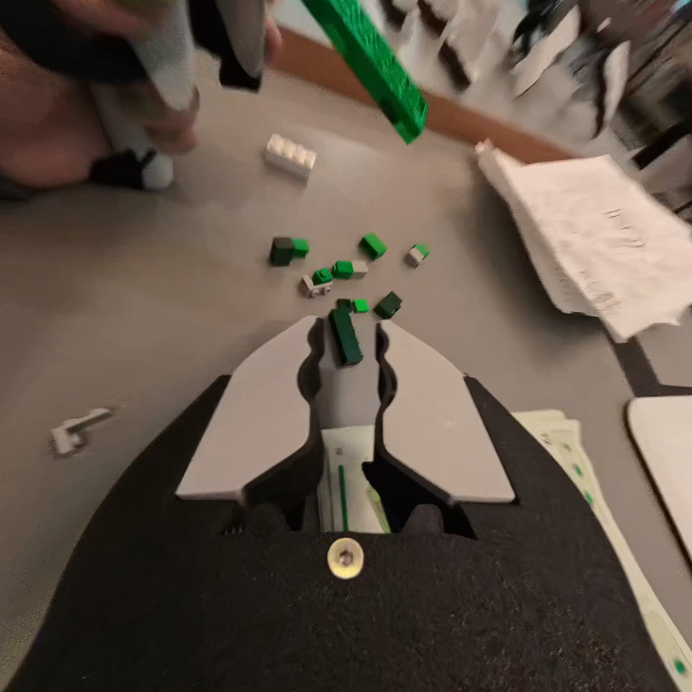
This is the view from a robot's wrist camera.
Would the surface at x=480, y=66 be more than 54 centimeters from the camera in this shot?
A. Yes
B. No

B

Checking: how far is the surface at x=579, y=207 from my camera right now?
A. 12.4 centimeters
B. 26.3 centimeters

B

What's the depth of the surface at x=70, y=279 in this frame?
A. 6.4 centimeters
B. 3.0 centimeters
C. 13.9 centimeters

C

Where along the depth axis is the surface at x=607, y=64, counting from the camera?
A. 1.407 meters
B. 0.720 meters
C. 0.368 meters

C

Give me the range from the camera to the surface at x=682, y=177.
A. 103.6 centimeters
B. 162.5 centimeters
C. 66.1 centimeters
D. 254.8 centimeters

B

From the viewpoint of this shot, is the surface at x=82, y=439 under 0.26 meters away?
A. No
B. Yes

B

